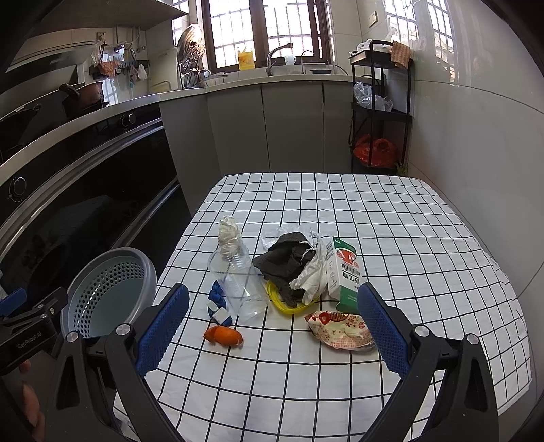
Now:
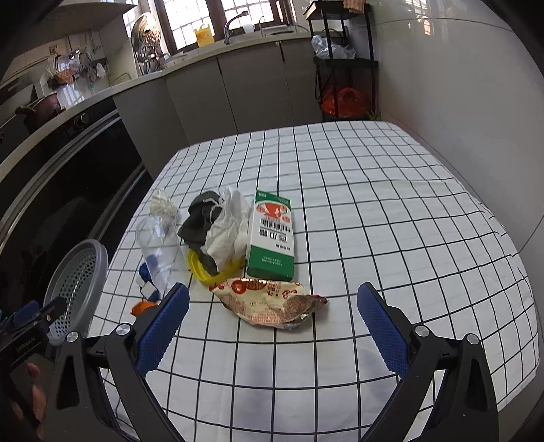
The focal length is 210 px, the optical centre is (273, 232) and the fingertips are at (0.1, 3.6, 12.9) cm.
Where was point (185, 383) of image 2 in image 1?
[267, 402]
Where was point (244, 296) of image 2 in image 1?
[327, 326]
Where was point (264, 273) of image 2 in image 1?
[347, 309]
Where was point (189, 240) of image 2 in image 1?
[269, 273]
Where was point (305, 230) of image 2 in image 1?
[366, 274]
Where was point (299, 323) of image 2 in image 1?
[371, 347]
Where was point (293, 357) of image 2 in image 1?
[364, 374]
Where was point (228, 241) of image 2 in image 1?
[318, 280]
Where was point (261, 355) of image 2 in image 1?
[341, 374]
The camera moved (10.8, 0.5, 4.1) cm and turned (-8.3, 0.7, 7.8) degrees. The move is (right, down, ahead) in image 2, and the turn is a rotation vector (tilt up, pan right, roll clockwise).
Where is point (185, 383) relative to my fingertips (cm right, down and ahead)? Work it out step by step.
Match in image 1: (267, 402)
Lens distortion: too large to triangulate
Depth by eye ≈ 16.3 cm
Right of the camera ≈ -9.3 cm
Down from the camera ≈ 15.9 cm
Offset = (right, down, depth) - fingertips = (-9.3, 15.9, 16.3) - (0.1, 3.6, 12.9) = (-9.4, 12.3, 3.4) cm
Is that point where the fingertips would close? no
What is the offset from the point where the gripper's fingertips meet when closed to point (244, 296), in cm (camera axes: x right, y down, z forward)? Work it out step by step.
Match in image 1: (327, 326)
Lens distortion: too large to triangulate
Depth by eye ≈ 21.0 cm
Right of the camera ≈ -3.0 cm
Down from the camera ≈ 6.7 cm
Offset = (right, down, depth) - fingertips = (-3.0, 6.7, 21.0) - (0.1, 3.6, 12.9) = (-3.1, 3.1, 8.1) cm
Is that point where the fingertips would close? no
